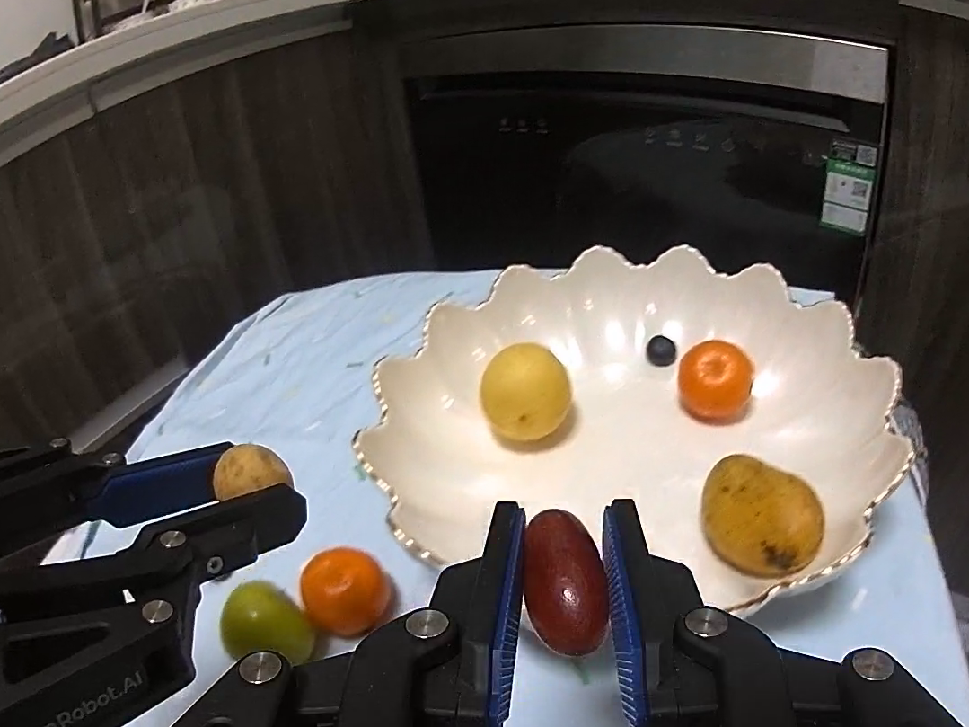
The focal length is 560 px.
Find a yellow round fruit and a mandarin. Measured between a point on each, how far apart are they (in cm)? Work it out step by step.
Yellow round fruit: at (525, 392), depth ≈ 30.4 cm
Mandarin: at (714, 380), depth ≈ 31.6 cm
Difference in the image plane ≈ 10.9 cm
Depth difference = 31.6 - 30.4 = 1.2 cm
Total distance = sqrt(difference in the image plane^2 + depth difference^2) = sqrt(10.9^2 + 1.2^2) = 11.0 cm
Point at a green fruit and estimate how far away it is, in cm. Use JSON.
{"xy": [265, 621], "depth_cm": 20.5}
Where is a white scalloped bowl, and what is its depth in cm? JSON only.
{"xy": [645, 473], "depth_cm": 30.7}
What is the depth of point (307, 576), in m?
0.24
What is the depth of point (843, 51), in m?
0.36
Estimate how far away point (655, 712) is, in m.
0.06
